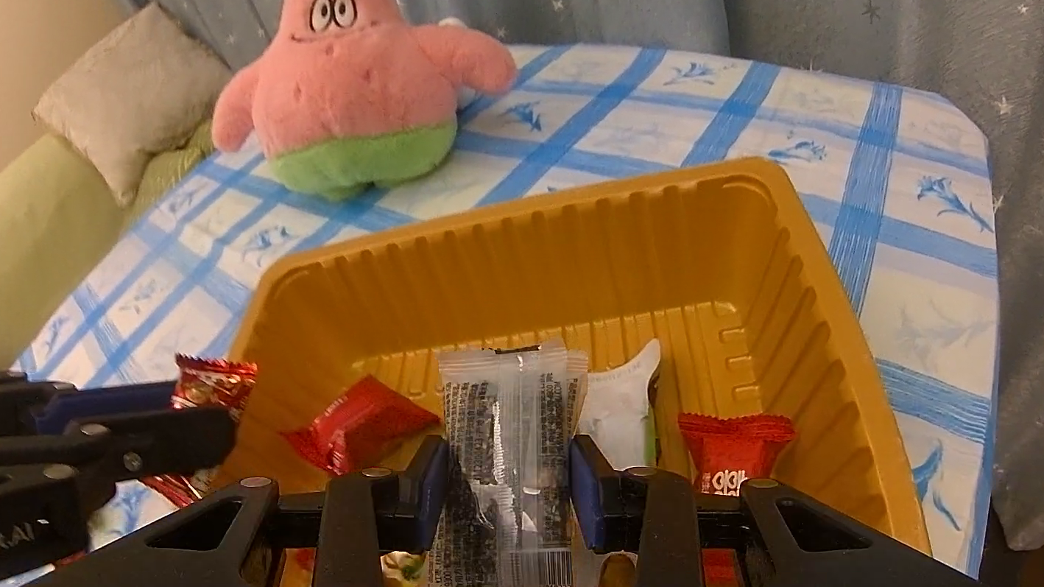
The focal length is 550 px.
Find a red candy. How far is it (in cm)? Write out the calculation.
Position in the image: (351, 436)
Endpoints: (339, 397), (382, 458)
Apparent size = √((382 - 339)² + (458 - 397)²) = 75 px
Real size ≈ 3.5 cm
Depth = focal length · real size / apparent size = 550 · 3.5 / 75 = 25.7 cm
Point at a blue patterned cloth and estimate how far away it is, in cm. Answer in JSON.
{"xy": [886, 166], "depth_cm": 30.5}
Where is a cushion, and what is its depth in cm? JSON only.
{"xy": [142, 87], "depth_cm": 100.8}
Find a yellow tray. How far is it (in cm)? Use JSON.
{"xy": [711, 260], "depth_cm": 25.0}
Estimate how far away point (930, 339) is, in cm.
21.5
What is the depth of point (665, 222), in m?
0.242
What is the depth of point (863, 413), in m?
0.142
